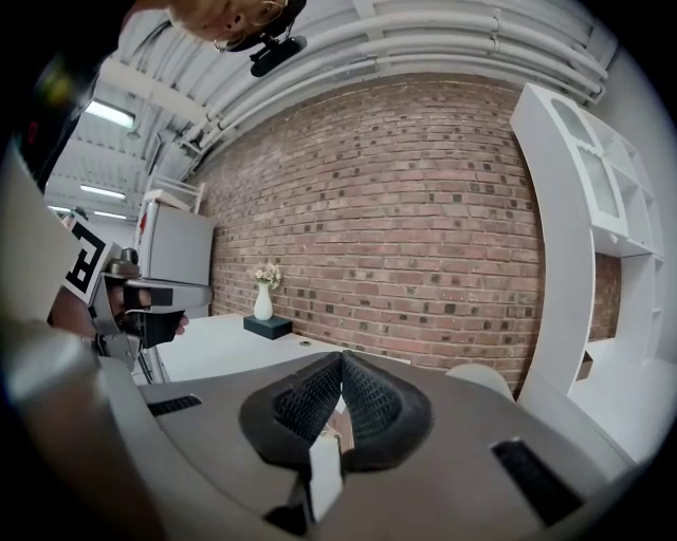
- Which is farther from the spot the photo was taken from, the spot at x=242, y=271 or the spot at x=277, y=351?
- The spot at x=242, y=271
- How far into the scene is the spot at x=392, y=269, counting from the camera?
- 69.0 centimetres
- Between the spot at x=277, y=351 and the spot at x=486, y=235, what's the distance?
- 99.4 centimetres
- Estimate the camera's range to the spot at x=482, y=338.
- 54.4 centimetres
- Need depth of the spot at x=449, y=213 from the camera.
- 59.5 centimetres
